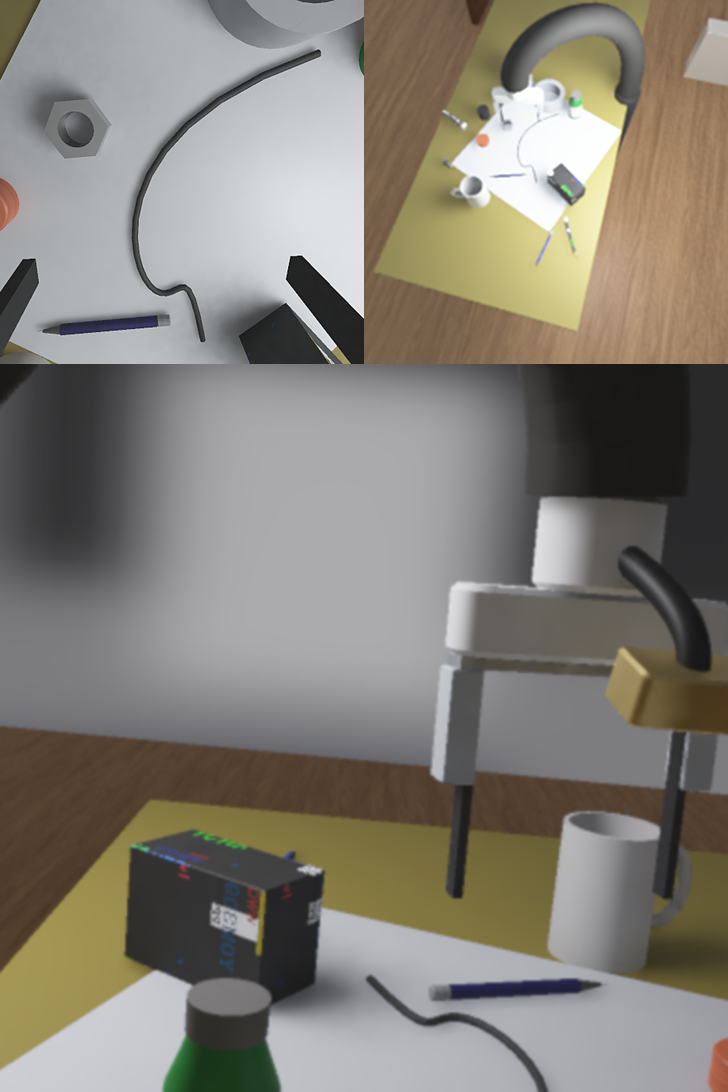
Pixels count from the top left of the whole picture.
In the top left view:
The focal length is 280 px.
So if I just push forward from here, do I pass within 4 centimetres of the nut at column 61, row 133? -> no
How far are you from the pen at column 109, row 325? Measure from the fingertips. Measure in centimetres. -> roughly 17.3 centimetres
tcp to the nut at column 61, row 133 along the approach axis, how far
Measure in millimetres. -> Approx. 103 millimetres.
